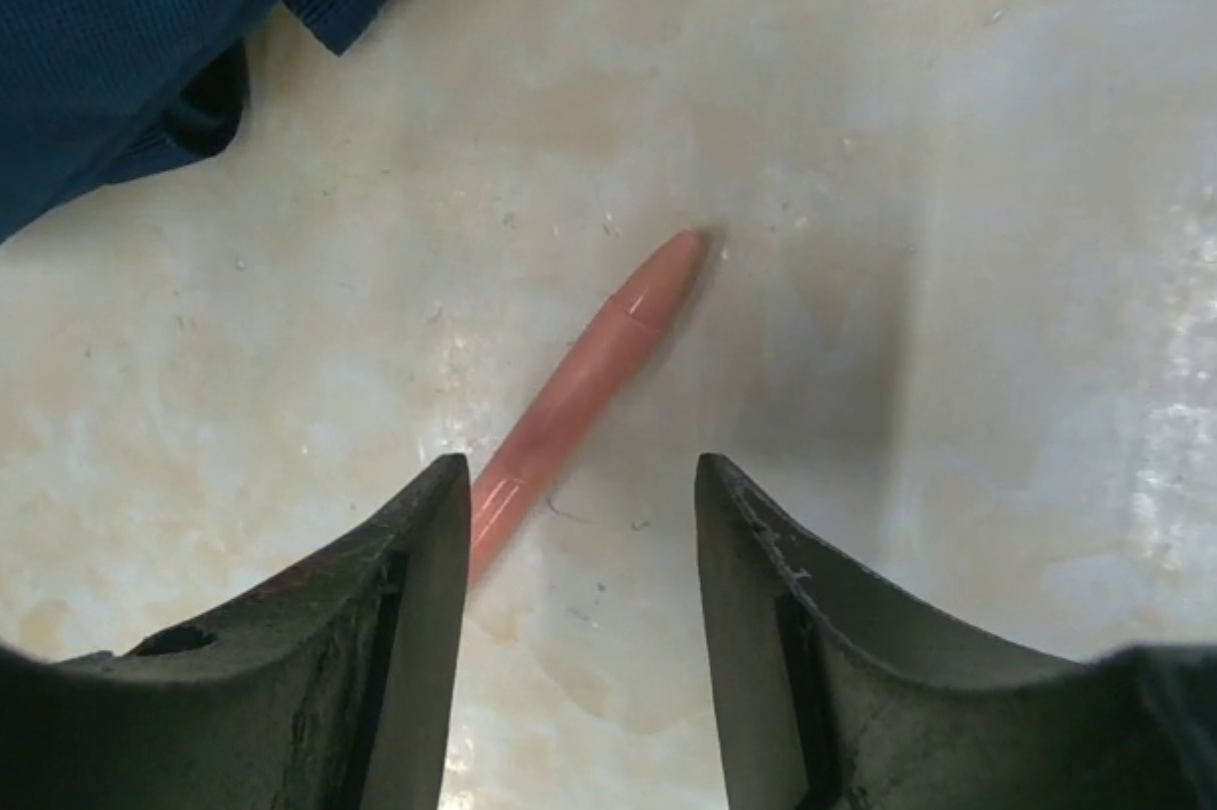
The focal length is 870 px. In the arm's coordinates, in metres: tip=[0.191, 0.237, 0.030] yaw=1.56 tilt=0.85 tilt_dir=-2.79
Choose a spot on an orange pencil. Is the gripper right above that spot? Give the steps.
Orange pencil: at (603, 362)
Where the gripper would land: (615, 451)
Error right in the image: about 0.000 m
Error up in the image: about 0.018 m
Image right, in the arm's axes = (cos(yaw), sin(yaw)) = (cos(1.56), sin(1.56)) = (0.011, 1.000)
Image up, in the arm's axes = (-sin(yaw), cos(yaw)) = (-1.000, 0.011)
Move = error right * image right + error up * image up = 0.000 * (0.011, 1.000) + 0.018 * (-1.000, 0.011) = (-0.018, 0.000) m
Target = tip + move = (0.191, 0.237) + (-0.018, 0.000) = (0.173, 0.237) m
Distance to move = sqrt((-0.018)^2 + 0.000^2) = 0.018 m
Lined up (within 0.02 m)? 0.018 < 0.02, so yes
